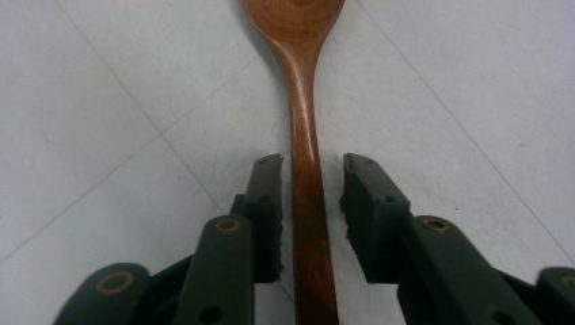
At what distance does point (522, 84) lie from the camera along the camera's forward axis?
115 millimetres

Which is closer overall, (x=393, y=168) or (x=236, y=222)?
(x=236, y=222)

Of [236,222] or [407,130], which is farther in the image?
[407,130]

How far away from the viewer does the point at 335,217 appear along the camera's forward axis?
115 millimetres

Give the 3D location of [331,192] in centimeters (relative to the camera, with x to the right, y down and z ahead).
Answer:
(1.7, 1.2, 11.5)

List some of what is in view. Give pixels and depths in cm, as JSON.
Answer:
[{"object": "handle", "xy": [303, 102], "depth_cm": 9.2}]

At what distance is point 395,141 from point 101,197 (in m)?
0.12

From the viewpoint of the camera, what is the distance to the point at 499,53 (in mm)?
115

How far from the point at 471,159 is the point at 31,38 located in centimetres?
17.8

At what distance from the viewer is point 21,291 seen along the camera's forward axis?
11.5 centimetres

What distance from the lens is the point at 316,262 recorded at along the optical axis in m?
0.09

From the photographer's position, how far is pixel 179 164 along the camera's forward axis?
0.12 metres

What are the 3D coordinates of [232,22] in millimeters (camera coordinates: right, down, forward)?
(-21, -55, 115)

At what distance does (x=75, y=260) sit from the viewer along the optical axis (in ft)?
0.38

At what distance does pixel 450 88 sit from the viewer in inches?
4.52

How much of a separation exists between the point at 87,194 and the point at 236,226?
8.2 centimetres
